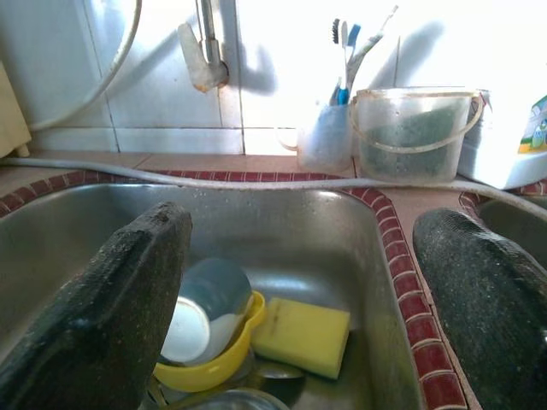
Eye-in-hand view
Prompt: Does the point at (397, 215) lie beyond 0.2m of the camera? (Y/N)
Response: Y

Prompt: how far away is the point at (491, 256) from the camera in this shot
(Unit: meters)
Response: 0.069m

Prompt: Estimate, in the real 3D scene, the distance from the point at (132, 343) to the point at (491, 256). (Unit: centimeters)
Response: 7.2cm

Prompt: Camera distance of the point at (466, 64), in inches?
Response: 14.9in

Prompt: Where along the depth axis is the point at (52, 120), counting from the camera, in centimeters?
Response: 47.6cm

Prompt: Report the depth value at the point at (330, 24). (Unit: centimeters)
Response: 38.6cm

